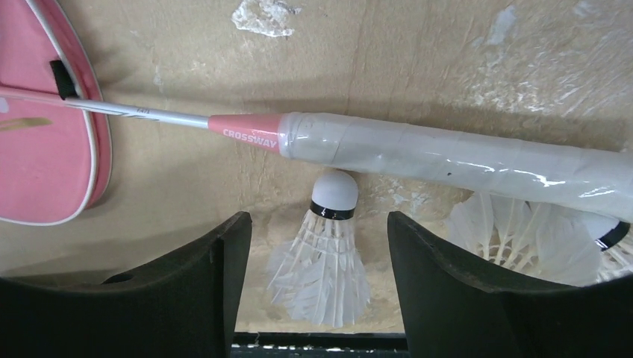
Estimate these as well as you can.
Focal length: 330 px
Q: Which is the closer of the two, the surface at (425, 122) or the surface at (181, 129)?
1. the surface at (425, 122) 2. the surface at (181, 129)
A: 1
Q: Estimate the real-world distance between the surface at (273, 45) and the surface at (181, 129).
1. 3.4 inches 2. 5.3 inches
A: 1
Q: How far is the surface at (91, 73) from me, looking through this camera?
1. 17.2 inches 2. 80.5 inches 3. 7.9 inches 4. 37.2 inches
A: 3
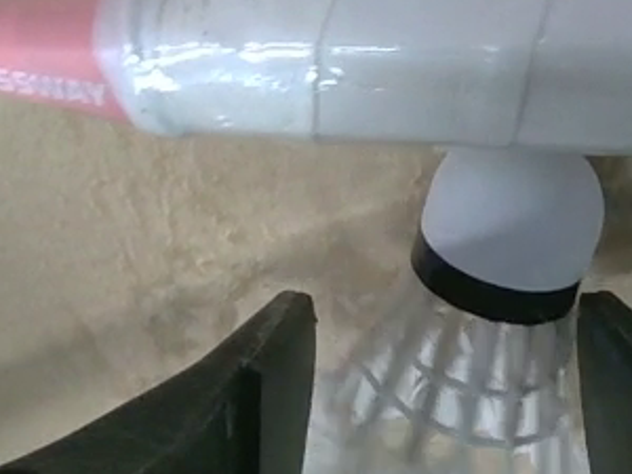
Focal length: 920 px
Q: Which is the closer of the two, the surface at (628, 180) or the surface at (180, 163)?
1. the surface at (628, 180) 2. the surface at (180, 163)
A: 1
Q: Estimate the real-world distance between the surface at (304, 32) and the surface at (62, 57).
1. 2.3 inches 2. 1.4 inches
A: 2
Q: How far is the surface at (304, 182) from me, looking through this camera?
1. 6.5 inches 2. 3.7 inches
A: 1
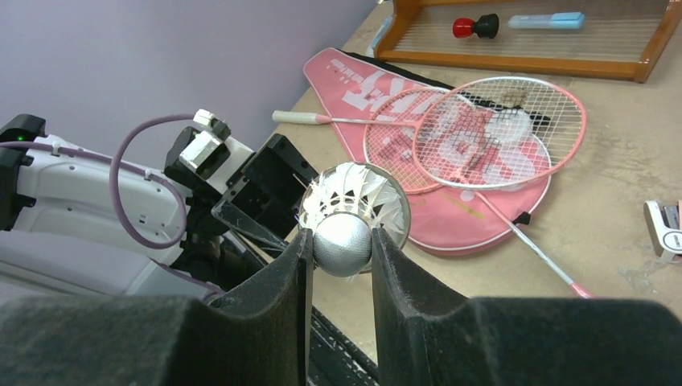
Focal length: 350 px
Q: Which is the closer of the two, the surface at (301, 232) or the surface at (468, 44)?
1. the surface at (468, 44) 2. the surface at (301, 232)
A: 2
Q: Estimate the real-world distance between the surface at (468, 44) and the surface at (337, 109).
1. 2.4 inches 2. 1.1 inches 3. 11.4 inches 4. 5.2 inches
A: 3
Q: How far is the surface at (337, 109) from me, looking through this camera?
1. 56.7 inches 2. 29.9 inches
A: 2
